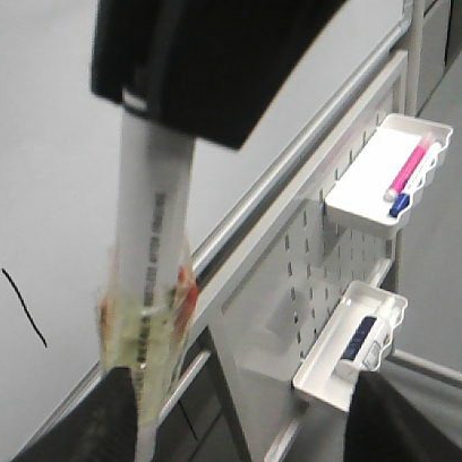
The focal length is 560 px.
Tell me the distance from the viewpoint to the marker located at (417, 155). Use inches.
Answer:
about 27.0 in
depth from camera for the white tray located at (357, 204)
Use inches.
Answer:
about 25.2 in
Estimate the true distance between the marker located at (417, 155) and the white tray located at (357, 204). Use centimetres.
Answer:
about 11.3 cm
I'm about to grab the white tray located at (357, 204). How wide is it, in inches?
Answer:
about 3.7 in
